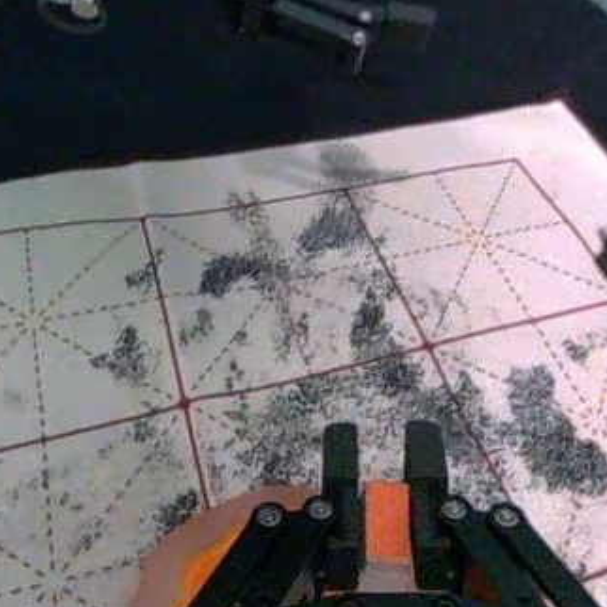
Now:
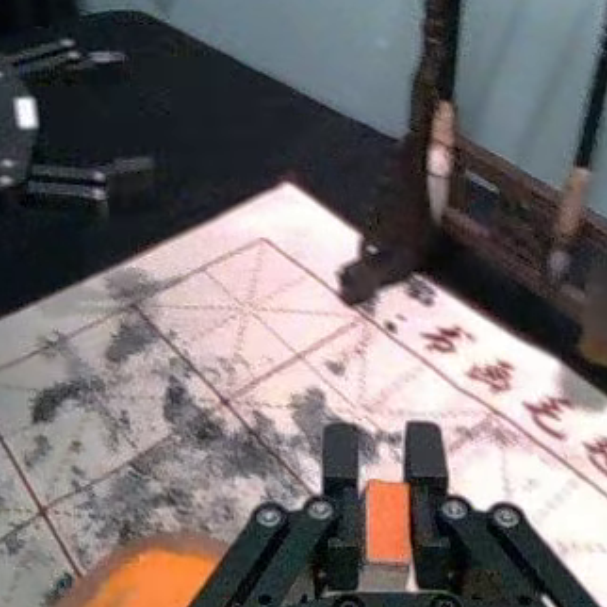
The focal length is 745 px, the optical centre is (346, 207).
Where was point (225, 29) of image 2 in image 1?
out of view
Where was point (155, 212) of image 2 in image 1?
[394, 90]
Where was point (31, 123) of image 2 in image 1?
out of view
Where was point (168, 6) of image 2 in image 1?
out of view
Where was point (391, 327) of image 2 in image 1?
out of view
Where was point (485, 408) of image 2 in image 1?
out of view
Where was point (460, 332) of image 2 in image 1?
out of view
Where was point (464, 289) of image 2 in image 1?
out of view
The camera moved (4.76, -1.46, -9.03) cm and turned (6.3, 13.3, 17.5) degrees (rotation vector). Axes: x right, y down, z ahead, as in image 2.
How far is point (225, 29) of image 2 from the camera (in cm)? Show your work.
Match in image 1: out of view, so can't triangulate
Depth by eye ~ 73.0 cm
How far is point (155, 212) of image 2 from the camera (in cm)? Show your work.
Match in image 1: (394, 90)
Lens distortion: small
Corrected for the turn = (394, 90) rotated by (-6.3, -13.3, -17.5) degrees = (197, 188)
Disparity in x = 197 - 155 = 42 px
Pixels from centre = 197 - 346 = -149 px
Depth = (focal length * move right - pixels from centre * move ahead) / disparity = (745 * 4.76 - (-149) * (-9.03)) / 42 = (3546.2 - 1345.47) / 42 = 2200.73 / 42 = 52.4 cm
